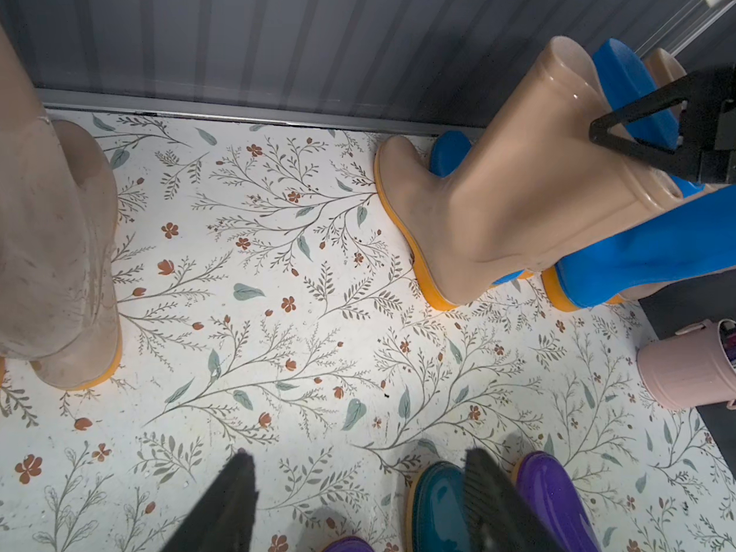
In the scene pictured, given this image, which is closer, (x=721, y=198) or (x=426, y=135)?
(x=721, y=198)

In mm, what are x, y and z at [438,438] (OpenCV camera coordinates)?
(75, 161, 441)

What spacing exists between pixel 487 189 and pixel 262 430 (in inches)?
12.11

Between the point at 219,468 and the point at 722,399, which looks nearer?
the point at 219,468

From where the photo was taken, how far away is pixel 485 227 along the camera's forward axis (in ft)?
1.372

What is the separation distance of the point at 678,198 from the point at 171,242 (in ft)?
1.481

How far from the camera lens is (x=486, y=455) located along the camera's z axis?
0.092 metres

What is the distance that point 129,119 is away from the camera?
0.425 meters

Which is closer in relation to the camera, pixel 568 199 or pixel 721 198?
pixel 568 199

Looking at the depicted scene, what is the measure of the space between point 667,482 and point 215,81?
0.766m

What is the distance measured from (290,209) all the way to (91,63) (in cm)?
26.5

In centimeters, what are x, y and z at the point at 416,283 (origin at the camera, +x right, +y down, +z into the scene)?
(6.1, 0.8, 50.8)

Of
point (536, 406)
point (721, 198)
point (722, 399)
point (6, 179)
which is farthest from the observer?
point (722, 399)

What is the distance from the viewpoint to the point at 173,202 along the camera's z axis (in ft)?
1.352

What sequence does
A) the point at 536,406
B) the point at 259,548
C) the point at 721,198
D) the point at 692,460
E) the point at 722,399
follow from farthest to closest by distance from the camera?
the point at 692,460 > the point at 722,399 > the point at 536,406 > the point at 721,198 > the point at 259,548

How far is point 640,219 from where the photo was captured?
33.3cm

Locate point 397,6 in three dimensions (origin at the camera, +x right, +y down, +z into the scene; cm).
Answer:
(3.6, -30.9, 46.1)

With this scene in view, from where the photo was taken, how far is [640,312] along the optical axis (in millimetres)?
685

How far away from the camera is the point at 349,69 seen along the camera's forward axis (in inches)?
20.67

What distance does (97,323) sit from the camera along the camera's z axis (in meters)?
0.268

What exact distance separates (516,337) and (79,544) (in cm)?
49.1

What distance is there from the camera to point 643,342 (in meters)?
0.653

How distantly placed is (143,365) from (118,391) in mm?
25
